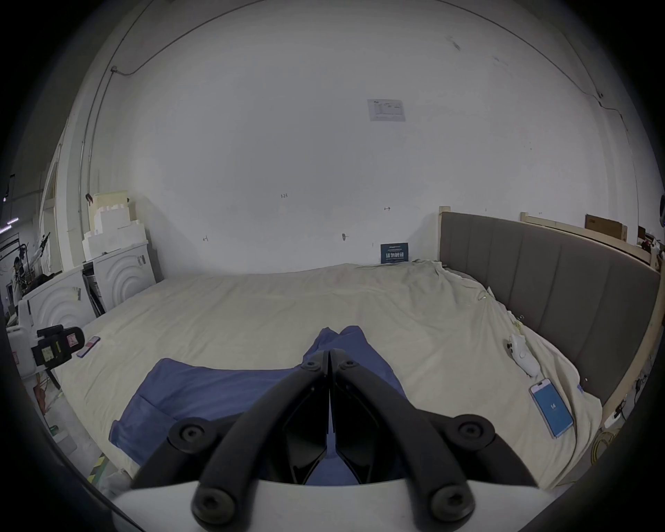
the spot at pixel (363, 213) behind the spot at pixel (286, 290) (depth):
24.3 cm
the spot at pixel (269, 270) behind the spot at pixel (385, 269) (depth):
21.8 cm
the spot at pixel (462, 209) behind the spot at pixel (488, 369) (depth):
74.9 cm
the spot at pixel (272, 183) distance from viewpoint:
108.6 cm
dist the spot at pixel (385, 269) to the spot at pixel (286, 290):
52.4 cm
